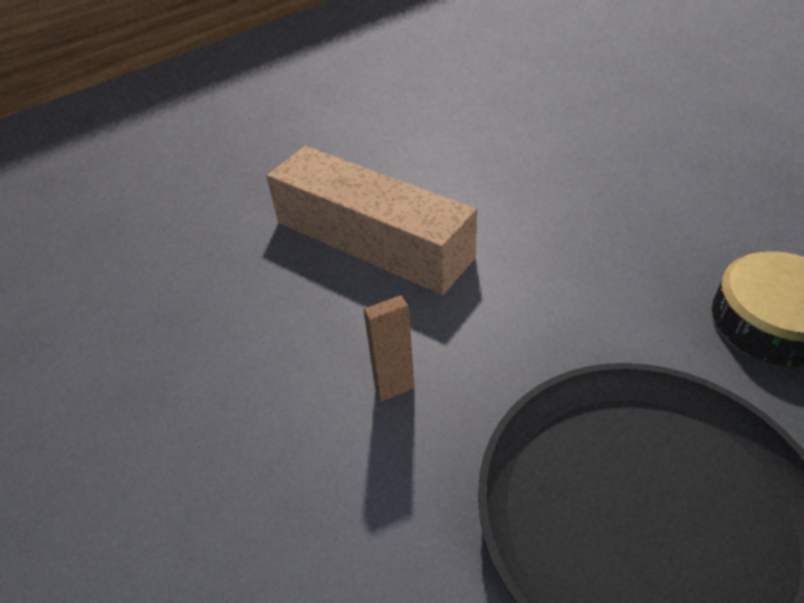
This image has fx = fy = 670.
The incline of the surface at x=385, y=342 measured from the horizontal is 90 degrees.
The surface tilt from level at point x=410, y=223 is 0 degrees.
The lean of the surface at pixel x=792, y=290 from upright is 90 degrees.
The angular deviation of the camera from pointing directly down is 44 degrees.
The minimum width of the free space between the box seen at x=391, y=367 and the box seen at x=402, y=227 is 3.2 inches.
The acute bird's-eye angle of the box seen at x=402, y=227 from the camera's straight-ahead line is 52 degrees.
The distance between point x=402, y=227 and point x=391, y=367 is 4.7 inches.
